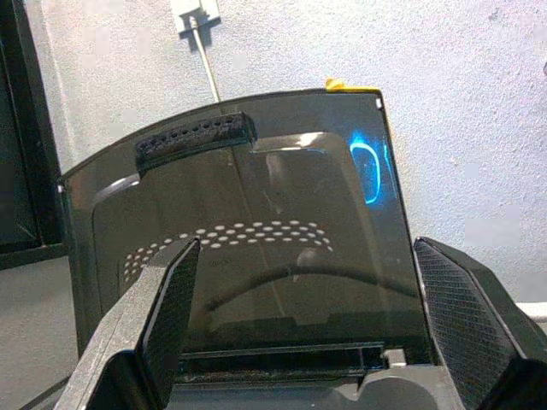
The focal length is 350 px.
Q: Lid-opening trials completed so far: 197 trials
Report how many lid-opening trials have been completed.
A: 197 lid-opening trials have been completed.
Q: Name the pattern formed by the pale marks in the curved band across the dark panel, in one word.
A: Dots
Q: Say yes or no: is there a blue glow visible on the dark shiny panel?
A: Yes, there is
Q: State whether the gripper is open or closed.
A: It is open
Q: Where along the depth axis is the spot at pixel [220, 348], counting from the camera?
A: 15.6in.
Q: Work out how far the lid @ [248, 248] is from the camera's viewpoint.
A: 15.2in.
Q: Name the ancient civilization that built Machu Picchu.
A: The Inca
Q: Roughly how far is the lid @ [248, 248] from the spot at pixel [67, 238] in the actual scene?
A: 10.1in.
